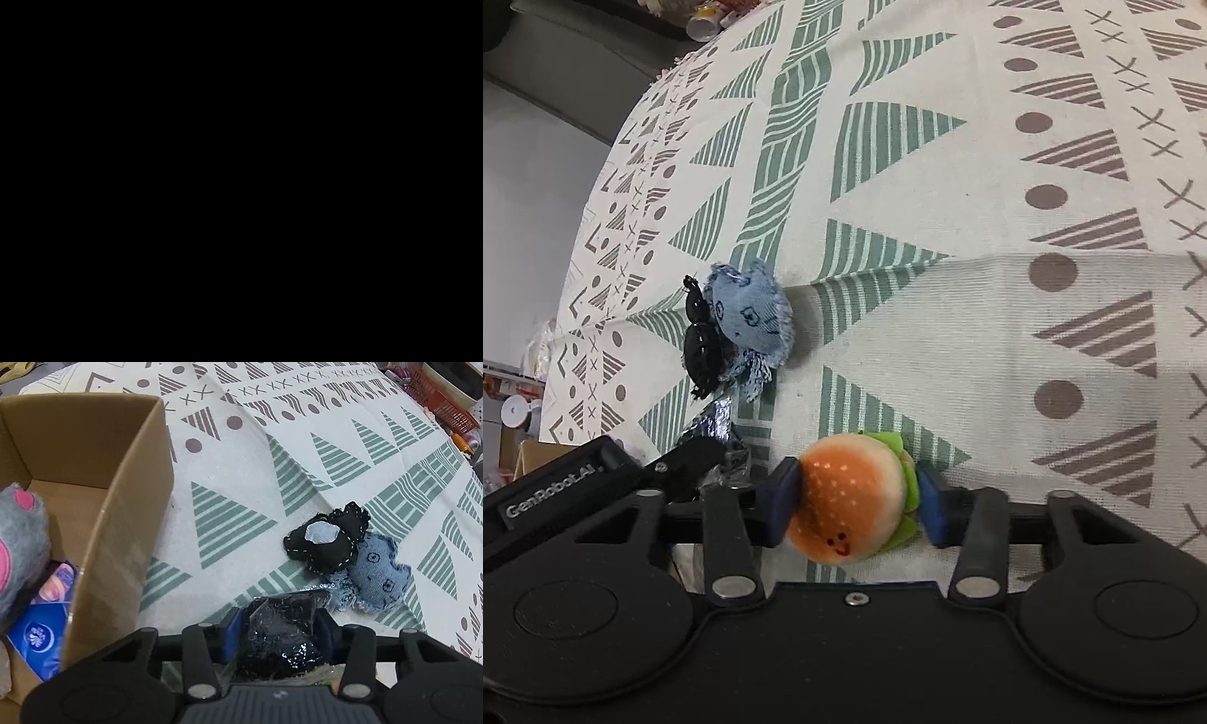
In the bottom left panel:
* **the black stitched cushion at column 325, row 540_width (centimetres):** 6.3
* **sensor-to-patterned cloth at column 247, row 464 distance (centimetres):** 22.4
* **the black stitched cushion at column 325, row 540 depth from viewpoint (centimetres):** 18.9
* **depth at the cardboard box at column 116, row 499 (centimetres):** 8.7
